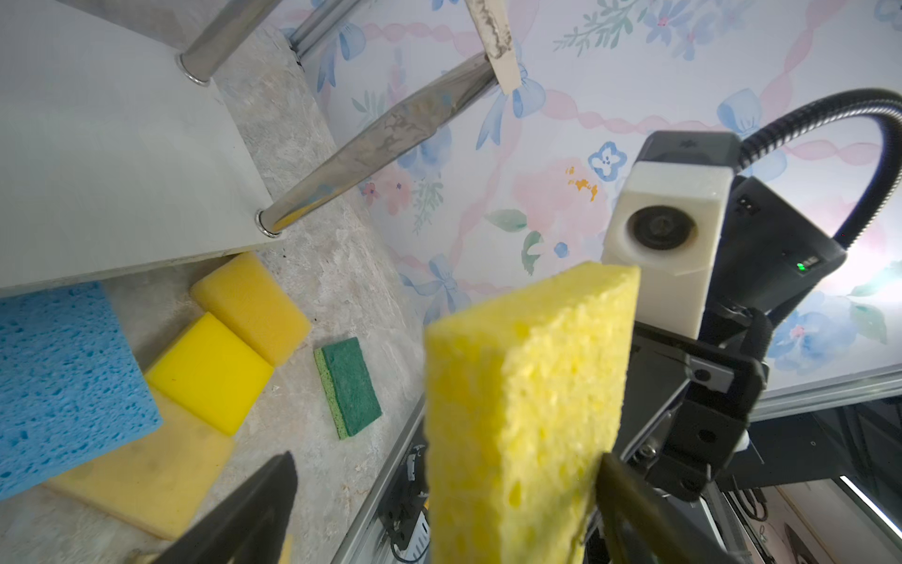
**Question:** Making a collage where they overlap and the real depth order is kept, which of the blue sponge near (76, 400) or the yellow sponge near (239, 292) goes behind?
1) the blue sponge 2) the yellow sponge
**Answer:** 2)

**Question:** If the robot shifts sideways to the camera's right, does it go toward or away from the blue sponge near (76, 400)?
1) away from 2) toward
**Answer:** 1)

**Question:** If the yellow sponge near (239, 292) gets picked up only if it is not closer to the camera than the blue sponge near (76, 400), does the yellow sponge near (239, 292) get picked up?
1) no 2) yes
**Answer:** 2)

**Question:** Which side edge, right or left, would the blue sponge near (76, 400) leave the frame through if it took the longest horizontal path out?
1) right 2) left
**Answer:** 1)

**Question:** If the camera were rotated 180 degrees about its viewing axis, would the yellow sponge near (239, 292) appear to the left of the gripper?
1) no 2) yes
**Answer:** 1)

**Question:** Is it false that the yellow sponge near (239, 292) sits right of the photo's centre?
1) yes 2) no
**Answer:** 1)

